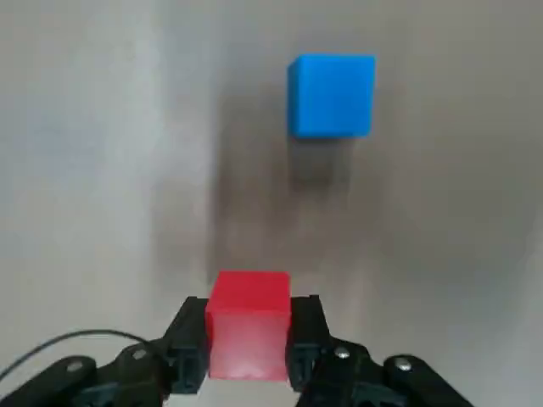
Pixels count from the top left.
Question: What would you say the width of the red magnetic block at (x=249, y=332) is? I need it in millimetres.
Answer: 31 mm

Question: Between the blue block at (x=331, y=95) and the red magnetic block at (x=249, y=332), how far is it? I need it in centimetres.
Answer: 10.9 cm

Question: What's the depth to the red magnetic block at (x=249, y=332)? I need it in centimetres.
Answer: 12.2 cm

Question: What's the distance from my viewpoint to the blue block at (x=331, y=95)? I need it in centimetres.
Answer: 15.1 cm

